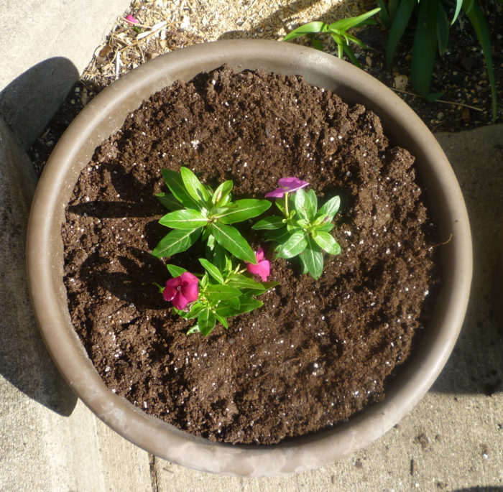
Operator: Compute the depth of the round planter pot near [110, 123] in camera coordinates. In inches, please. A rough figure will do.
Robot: The round planter pot near [110, 123] sits about 28 in away.
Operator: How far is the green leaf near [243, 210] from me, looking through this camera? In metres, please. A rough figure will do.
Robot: It's 0.65 m away.
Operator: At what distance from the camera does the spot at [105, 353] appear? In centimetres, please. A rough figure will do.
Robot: Estimated at 71 cm.
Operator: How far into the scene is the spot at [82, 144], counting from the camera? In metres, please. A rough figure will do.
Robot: The camera is 0.71 m from the spot at [82, 144].
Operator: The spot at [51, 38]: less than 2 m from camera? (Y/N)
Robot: Y
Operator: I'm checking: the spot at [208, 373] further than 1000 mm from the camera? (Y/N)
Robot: N
